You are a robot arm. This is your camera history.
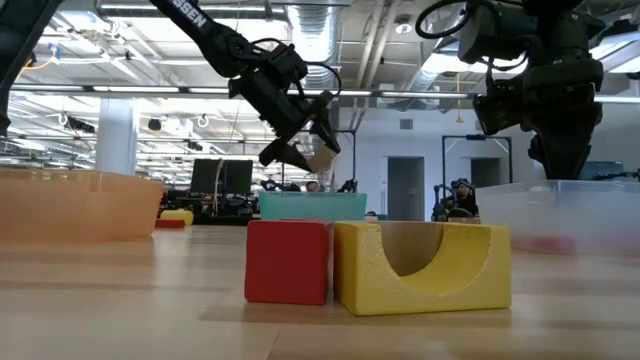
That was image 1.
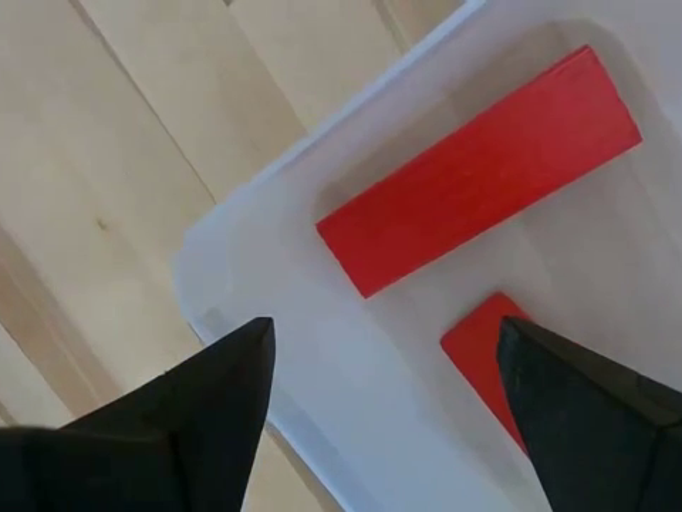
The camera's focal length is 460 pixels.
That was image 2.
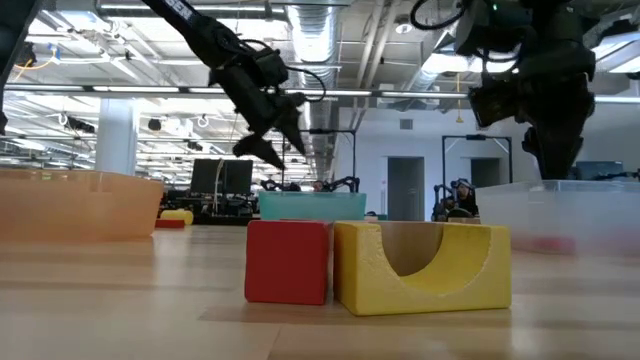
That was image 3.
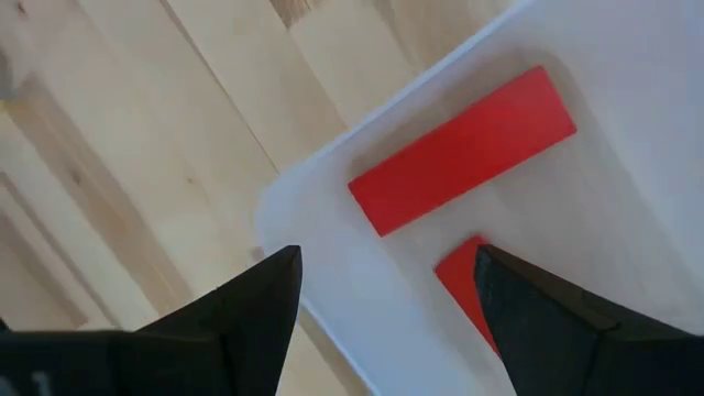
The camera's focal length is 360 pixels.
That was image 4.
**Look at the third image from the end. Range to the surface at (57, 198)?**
19 centimetres

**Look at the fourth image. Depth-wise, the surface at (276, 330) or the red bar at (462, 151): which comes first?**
the surface at (276, 330)

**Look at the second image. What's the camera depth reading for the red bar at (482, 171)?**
13 centimetres

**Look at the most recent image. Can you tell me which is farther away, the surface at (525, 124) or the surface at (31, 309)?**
the surface at (31, 309)

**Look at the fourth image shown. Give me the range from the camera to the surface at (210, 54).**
17 centimetres

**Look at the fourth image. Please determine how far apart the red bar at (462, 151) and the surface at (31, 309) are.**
33 centimetres

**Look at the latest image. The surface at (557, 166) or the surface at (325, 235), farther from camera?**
the surface at (325, 235)

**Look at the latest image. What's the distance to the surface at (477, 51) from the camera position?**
15 centimetres

